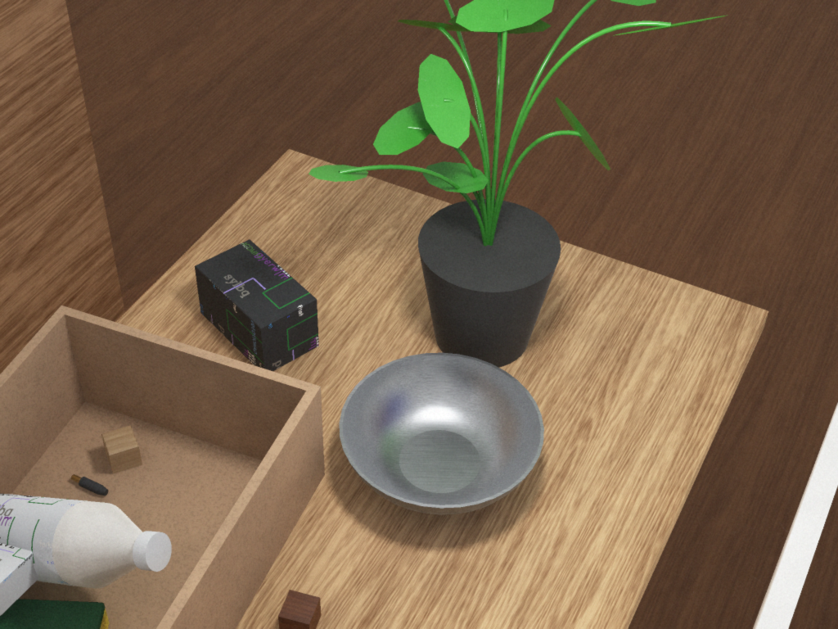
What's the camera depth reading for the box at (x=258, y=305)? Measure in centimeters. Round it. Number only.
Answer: 123
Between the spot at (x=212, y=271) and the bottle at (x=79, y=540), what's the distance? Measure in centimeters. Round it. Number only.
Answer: 37
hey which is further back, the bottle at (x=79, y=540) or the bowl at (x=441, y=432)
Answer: bowl
